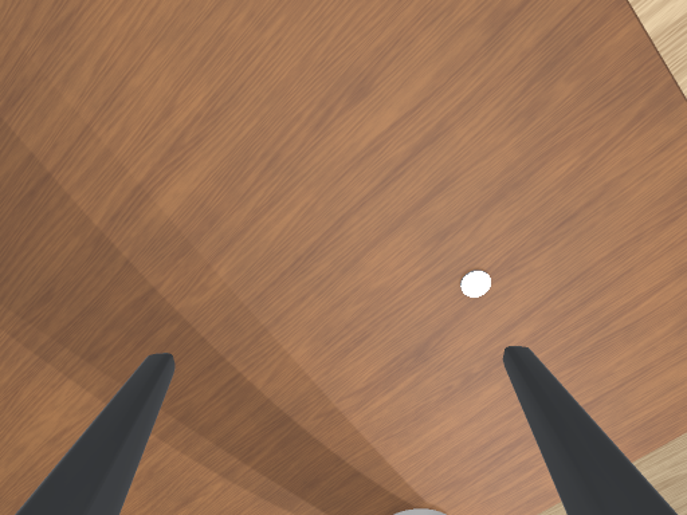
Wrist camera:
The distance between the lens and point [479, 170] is 31.0 centimeters.
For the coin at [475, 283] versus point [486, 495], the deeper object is point [486, 495].
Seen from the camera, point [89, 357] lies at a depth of 37.1 centimeters.
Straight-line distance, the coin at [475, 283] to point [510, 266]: 2.8 centimeters.
